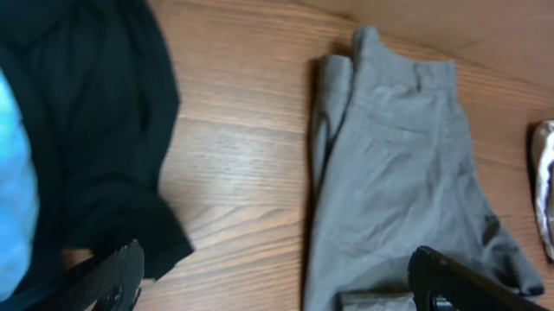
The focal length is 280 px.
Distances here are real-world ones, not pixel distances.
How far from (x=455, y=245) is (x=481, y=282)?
41.9cm

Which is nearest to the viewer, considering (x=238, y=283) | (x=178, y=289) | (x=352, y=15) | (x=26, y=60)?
(x=26, y=60)

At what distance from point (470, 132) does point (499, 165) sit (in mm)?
96

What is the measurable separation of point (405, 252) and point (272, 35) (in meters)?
0.327

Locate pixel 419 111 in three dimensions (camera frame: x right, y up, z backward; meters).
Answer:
(0.200, 0.064, -0.396)

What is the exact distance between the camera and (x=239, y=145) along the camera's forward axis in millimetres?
314

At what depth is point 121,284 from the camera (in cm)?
8.3

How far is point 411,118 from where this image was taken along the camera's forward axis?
39.4 centimetres

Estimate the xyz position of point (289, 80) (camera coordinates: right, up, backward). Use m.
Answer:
(0.014, 0.092, -0.341)

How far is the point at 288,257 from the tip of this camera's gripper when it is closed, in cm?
25.2

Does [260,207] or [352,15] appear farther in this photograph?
[352,15]

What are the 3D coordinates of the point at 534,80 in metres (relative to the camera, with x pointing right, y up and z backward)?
(0.487, 0.144, -0.529)

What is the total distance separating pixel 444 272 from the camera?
0.249 feet

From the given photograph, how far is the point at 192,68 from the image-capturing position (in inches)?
11.73

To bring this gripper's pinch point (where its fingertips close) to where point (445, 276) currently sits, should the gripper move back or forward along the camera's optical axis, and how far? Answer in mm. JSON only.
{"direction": "back", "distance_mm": 20}

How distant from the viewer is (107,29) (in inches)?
9.75

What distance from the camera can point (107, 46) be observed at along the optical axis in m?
0.247

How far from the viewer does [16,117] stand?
0.726ft

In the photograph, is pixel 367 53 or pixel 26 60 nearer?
pixel 26 60

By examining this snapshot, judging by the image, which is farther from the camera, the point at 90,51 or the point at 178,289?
the point at 178,289

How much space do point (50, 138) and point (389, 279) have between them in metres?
0.397

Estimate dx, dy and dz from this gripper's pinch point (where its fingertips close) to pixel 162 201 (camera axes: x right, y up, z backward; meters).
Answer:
(-0.108, -0.009, -0.169)

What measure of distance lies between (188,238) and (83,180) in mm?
107

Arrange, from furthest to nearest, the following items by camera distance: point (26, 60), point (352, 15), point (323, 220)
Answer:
point (352, 15), point (323, 220), point (26, 60)

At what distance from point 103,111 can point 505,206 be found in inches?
24.59

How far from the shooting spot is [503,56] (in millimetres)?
444

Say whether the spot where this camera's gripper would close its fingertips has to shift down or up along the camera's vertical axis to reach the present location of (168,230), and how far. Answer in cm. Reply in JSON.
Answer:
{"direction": "down", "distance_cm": 3.7}
